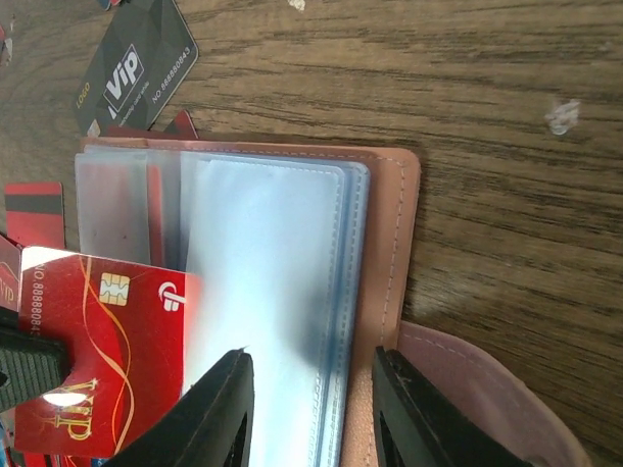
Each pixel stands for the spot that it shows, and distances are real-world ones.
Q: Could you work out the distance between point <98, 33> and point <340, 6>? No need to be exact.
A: 130 mm
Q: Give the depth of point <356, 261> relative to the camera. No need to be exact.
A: 95 mm
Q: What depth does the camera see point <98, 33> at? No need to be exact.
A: 175 mm
